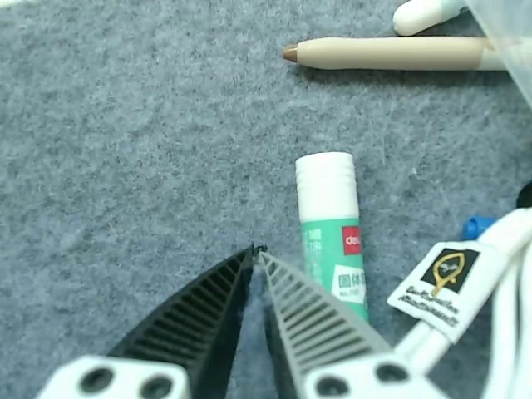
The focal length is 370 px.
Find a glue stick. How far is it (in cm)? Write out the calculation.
Position in the image: (328, 225)
Opposite edges: (301, 240), (360, 235)
Size in pixels = √((360 - 301)² + (240 - 235)²) = 59 px
Real size ≈ 1.9 cm
Depth = focal length × real size / size in pixels = 370 × 1.9 / 59 = 11.9 cm
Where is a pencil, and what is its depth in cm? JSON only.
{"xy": [391, 54], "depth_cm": 13.0}
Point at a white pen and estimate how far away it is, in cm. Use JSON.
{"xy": [424, 15], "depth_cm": 13.0}
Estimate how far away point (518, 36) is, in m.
0.124
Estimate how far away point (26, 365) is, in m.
0.148
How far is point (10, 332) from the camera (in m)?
0.150
